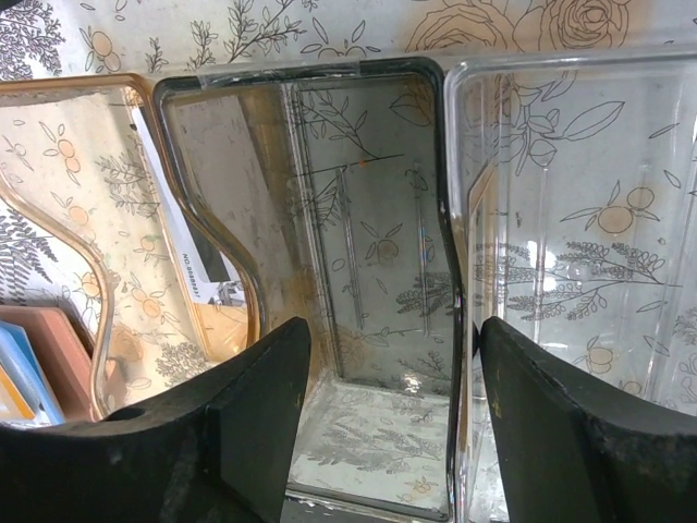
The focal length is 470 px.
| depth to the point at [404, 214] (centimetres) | 19.2 |
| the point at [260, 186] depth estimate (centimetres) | 18.7 |
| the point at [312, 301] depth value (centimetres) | 22.8 |
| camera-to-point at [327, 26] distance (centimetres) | 17.2 |
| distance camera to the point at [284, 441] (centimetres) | 11.8 |
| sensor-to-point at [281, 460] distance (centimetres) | 11.5 |
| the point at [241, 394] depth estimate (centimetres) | 8.8 |
